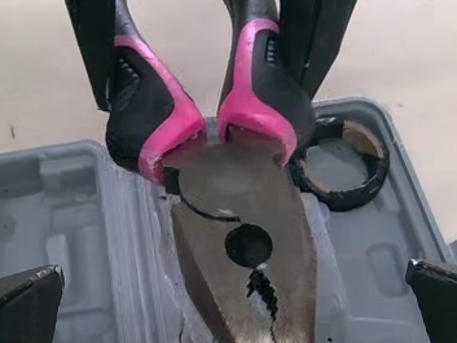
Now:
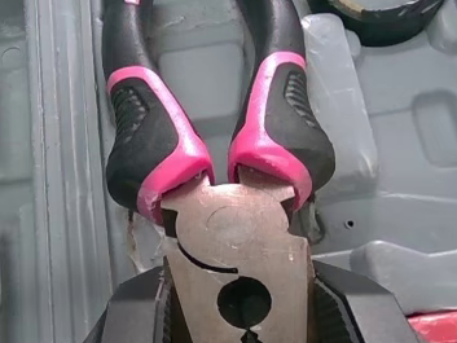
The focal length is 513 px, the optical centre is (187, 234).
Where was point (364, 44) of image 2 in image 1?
[332, 210]
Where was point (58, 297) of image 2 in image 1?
out of view
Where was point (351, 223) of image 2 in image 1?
[330, 339]
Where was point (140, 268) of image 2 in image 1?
out of view
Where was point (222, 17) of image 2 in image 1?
hidden
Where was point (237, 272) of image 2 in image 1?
moved
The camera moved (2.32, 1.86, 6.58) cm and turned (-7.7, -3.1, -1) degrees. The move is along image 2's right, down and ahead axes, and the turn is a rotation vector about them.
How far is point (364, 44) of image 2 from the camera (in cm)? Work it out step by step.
Same point in image 1: (332, 210)
Lens distortion: small
Corrected for the turn = (332, 210) rotated by (7.7, 3.1, 1) degrees = (366, 142)
Disparity in y = 142 - 44 = 98 px
Pixels from centre = 142 - 234 = -92 px
Depth = (focal length * move down - pixels from centre * move ahead) / disparity = (513 * 1.86 - (-92) * 6.58) / 98 = (954.18 - (-605.36)) / 98 = 1559.54 / 98 = 15.9 cm
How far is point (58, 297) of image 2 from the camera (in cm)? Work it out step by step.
Same point in image 1: out of view, so can't triangulate
Depth by eye ≈ 12.8 cm
